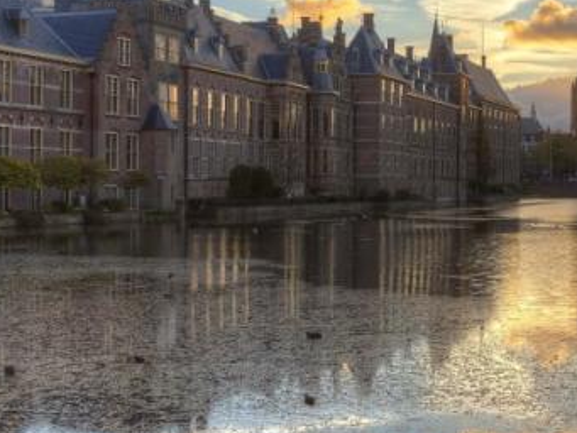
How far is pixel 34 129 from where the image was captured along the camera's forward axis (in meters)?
62.2

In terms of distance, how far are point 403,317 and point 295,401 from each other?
7.88 meters

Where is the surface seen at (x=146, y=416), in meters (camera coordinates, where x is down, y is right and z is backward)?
(2.23, -1.57, -12.52)

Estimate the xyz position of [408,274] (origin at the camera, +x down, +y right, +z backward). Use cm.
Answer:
(157, 325, -2985)

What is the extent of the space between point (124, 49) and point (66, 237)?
23.4 m

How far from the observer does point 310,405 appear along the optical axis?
1310cm

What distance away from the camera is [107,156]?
221 feet

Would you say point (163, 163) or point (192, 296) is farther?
point (163, 163)

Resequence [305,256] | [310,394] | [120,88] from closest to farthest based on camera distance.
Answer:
1. [310,394]
2. [305,256]
3. [120,88]

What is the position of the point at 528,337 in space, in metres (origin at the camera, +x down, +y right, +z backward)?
(2.01, 4.01, -18.41)

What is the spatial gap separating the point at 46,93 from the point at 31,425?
174 feet

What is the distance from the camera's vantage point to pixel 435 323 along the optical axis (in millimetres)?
20047

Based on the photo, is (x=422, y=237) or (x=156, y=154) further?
(x=156, y=154)

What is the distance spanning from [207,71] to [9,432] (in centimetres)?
6898

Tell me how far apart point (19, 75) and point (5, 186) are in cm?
1016

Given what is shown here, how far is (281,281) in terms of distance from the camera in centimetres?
2796

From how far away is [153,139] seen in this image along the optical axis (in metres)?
70.2

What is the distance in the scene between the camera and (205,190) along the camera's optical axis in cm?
7872

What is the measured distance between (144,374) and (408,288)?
40.2ft

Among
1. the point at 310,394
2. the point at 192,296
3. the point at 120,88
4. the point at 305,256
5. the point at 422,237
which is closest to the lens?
the point at 310,394

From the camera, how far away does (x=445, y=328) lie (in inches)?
765

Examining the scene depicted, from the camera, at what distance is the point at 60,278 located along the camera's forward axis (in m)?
28.4

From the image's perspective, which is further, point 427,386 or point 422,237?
point 422,237
